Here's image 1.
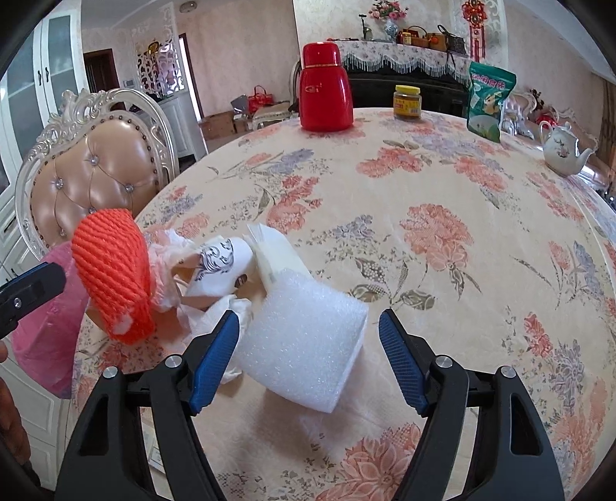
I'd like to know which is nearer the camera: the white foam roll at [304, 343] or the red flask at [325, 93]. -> white foam roll
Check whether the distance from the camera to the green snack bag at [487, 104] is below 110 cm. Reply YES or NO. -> YES
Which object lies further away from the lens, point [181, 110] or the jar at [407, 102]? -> point [181, 110]
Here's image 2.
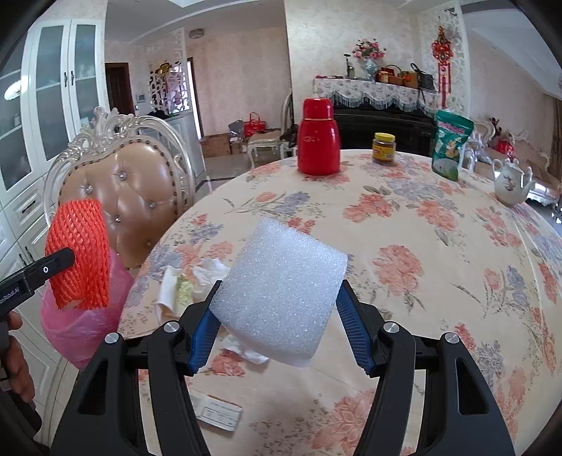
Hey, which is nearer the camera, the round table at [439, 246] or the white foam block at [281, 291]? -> white foam block
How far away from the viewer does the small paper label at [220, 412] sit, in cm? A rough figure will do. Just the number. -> 15
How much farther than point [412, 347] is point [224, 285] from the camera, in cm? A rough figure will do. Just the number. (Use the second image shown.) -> 4
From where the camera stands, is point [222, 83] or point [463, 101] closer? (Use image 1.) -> point [463, 101]
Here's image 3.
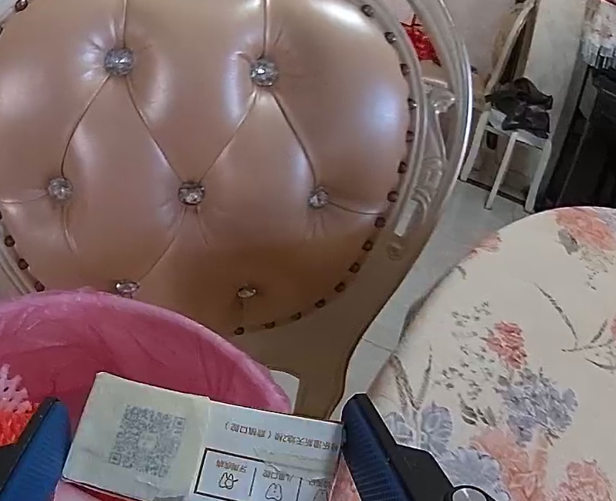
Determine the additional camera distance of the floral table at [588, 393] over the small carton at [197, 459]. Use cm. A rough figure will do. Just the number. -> 22
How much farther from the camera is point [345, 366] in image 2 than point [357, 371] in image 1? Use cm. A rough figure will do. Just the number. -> 5
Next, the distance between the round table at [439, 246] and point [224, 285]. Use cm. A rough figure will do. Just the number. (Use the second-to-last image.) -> 41
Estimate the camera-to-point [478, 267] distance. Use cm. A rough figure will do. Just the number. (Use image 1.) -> 20
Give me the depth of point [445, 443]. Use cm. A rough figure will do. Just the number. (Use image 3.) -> 27
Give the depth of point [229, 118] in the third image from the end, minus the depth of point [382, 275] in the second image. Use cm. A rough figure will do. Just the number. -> 290
